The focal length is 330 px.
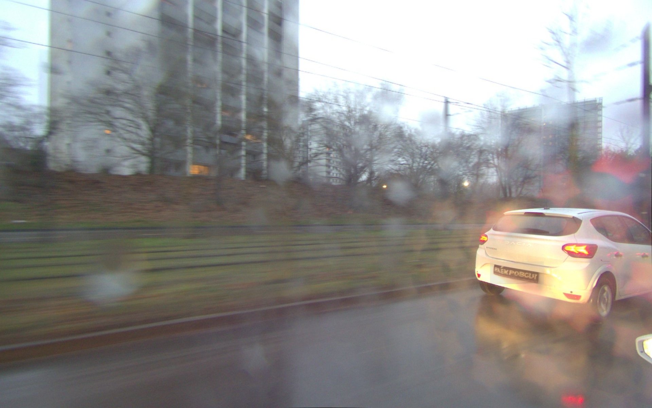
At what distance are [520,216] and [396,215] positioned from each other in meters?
28.0

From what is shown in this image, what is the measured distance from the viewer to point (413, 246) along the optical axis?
1104cm

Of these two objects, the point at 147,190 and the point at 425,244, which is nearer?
the point at 425,244

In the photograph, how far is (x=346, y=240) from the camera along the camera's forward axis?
12.7 m

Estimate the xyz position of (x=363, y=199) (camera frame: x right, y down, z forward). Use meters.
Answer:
(3.46, -0.70, 33.23)

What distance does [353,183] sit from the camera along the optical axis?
120 ft

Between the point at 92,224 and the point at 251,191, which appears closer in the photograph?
the point at 92,224

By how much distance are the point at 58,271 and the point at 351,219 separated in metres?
22.8

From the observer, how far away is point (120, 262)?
23.8 feet

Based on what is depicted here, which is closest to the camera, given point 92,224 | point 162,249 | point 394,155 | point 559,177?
point 162,249

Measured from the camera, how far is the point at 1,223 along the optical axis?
17091 millimetres

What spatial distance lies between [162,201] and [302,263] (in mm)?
19322

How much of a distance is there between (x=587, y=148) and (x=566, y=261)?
31468 millimetres

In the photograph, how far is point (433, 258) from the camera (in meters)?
8.28

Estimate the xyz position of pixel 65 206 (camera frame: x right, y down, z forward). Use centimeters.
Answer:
(-1579, 3, 2008)

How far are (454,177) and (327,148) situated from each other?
15.0 metres

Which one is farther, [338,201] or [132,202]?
[338,201]

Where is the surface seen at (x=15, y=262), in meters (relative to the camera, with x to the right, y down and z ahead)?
(-6.60, 1.15, 7.06)

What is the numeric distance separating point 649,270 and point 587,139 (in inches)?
1171

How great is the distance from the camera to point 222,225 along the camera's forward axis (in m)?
21.9

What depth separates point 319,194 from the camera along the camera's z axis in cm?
3144

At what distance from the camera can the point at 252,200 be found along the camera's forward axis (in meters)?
26.3

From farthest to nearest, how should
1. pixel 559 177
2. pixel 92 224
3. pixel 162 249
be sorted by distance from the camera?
pixel 92 224
pixel 559 177
pixel 162 249
